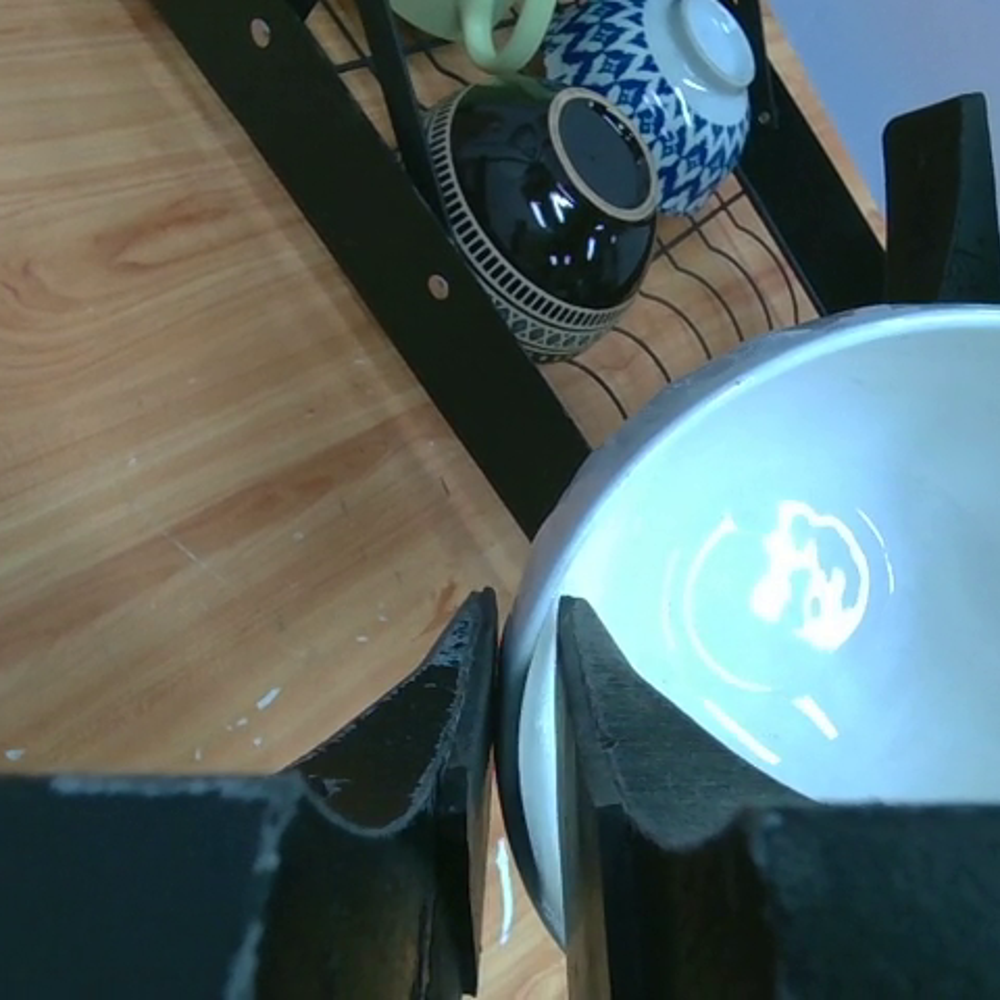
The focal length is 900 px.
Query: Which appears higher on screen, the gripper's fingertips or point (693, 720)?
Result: The gripper's fingertips.
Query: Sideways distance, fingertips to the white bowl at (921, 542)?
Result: 72 millimetres right.
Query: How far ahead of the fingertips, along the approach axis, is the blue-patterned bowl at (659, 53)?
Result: Around 328 millimetres.
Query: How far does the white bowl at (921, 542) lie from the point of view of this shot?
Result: Around 165 millimetres.
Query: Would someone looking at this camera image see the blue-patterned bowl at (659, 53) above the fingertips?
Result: Yes.
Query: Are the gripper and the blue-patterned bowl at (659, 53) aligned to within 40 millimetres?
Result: No.
